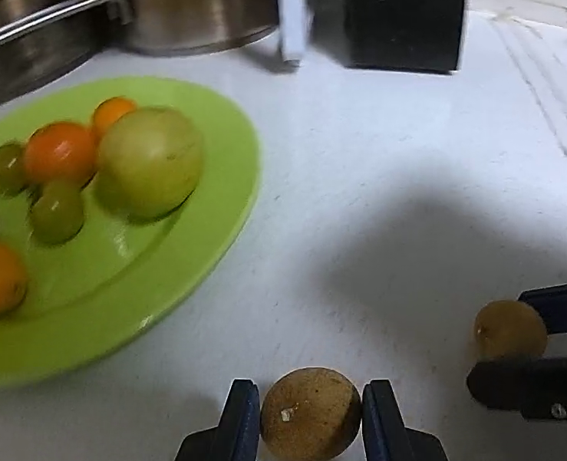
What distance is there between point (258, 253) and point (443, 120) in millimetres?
153

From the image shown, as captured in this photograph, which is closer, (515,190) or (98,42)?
(515,190)

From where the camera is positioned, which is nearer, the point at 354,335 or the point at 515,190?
the point at 354,335

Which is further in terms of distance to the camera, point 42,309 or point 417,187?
point 417,187

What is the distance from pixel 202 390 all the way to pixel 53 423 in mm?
61

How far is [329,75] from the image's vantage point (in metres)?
0.32

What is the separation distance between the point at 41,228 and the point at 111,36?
0.28 m

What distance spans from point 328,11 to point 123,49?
193 millimetres

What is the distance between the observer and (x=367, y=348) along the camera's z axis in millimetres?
169

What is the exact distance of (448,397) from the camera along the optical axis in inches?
6.00

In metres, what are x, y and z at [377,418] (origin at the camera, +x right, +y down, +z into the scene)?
(0.021, 0.041, 0.097)

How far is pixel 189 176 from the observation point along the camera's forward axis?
0.20 m

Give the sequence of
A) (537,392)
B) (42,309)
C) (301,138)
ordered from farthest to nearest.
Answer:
(301,138)
(42,309)
(537,392)

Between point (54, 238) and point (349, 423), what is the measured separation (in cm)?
16.2

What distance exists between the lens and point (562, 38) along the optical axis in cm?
39.9

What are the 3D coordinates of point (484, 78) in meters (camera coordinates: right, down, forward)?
(0.149, -0.118, 0.322)

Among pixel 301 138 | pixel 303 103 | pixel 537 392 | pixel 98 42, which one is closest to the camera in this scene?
pixel 537 392

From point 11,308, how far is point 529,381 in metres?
0.20

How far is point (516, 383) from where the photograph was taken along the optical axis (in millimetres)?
126

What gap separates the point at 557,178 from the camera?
23.6cm

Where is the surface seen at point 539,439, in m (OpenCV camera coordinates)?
(0.090, 0.072, 0.137)

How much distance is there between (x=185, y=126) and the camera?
204mm

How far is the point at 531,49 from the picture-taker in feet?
1.21
